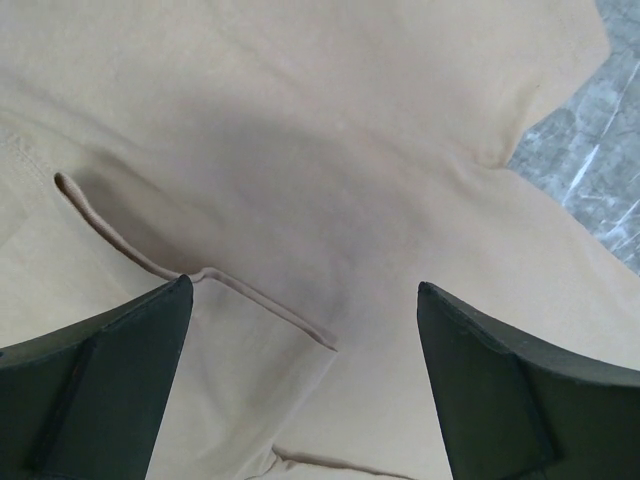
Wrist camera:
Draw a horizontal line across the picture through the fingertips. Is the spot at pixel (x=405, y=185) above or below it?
Above.
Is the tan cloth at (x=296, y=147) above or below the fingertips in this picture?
Above.
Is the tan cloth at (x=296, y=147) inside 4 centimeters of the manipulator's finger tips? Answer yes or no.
No.
